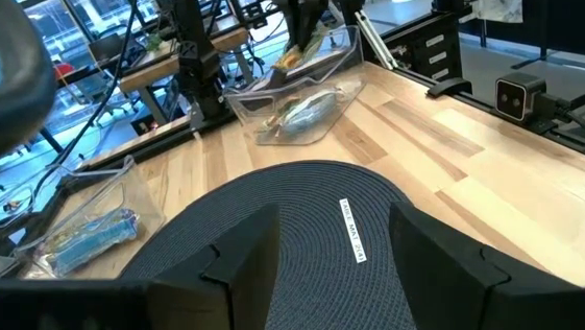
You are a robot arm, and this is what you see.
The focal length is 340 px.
1. In this picture, how far from the camera is point [518, 6]?
A. 87.3 inches
B. 51.4 inches
C. 251.9 inches
D. 148.3 inches
A
2. Looking at this photo, what's the depth of point [554, 253]?
A. 10.3 inches
B. 17.0 inches
C. 28.1 inches
A
3. what's the real distance point [518, 6] to point [442, 151]
A. 55.6 inches
B. 98.6 inches
B
4. Can you tell how much farther the camera is from point [560, 46] than from point [192, 119]?
A. 50.6 inches
B. 34.5 inches
A
